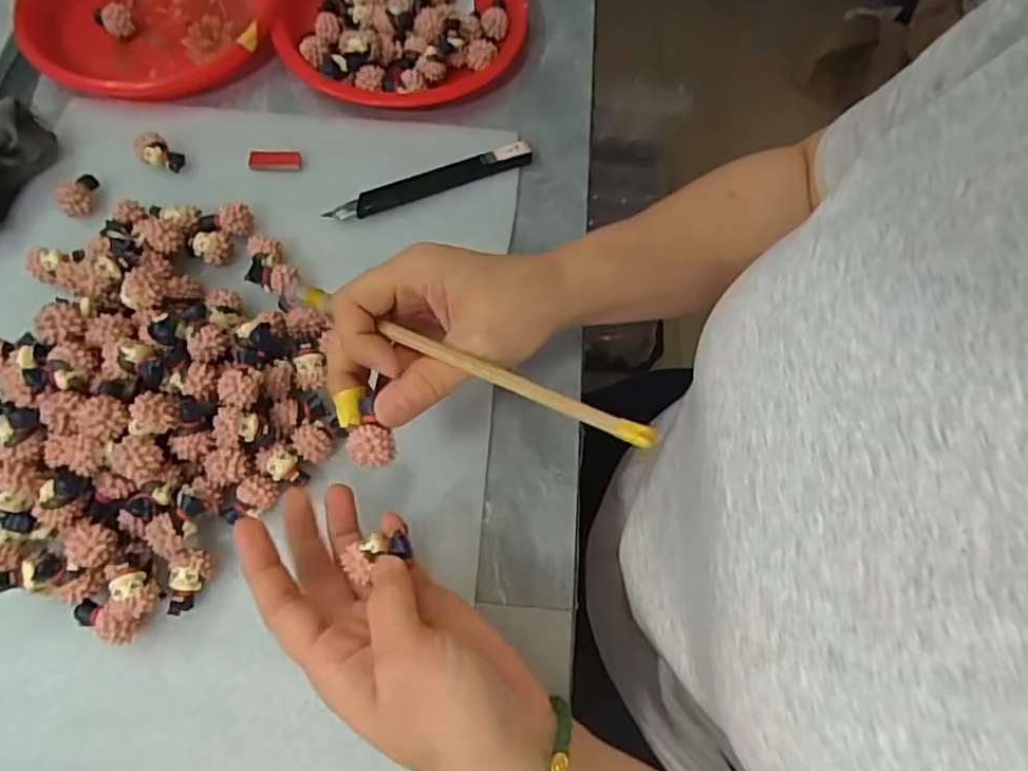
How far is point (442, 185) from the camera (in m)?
0.41
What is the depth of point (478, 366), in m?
0.26
